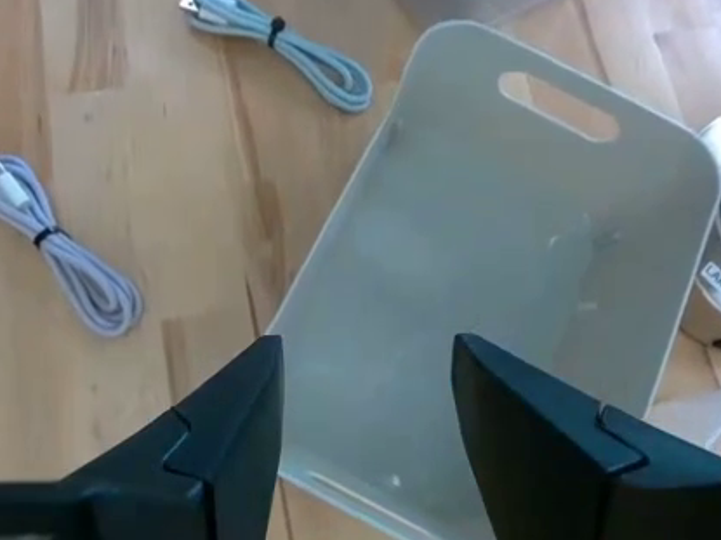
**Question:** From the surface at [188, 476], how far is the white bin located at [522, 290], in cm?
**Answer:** Roughly 26 centimetres in a straight line.

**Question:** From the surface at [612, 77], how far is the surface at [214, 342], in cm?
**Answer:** Roughly 27 centimetres in a straight line.

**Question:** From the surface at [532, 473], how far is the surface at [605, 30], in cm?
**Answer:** Roughly 34 centimetres in a straight line.

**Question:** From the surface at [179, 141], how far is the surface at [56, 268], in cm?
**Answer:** Roughly 9 centimetres in a straight line.

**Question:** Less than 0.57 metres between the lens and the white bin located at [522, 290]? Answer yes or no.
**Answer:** yes

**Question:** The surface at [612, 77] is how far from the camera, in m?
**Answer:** Looks like 0.34 metres.

